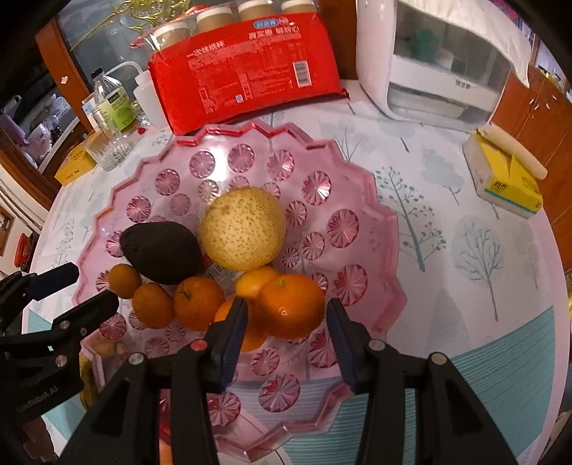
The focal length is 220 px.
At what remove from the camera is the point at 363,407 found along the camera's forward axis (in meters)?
0.135

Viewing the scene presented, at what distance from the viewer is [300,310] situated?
122 millimetres

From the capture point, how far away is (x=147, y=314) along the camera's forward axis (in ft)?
0.465

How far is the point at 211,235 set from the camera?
0.141 metres

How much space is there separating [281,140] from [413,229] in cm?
15.6

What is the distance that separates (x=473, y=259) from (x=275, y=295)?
8.47 inches

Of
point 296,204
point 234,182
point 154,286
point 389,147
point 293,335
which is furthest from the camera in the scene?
point 389,147

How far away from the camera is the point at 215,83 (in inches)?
9.09

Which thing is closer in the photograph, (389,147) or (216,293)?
(216,293)

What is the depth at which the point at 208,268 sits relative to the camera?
19.3 cm

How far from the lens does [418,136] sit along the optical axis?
10.11 inches

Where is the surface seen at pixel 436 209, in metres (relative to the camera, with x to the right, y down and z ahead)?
(0.169, -0.041, 0.203)

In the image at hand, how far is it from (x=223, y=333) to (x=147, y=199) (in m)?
0.186

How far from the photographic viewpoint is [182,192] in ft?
0.683

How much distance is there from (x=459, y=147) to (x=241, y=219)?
35.6cm

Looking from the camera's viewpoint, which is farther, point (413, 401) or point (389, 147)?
point (389, 147)

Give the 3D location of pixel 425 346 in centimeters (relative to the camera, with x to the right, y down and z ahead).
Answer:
(12.1, 8.8, 14.9)
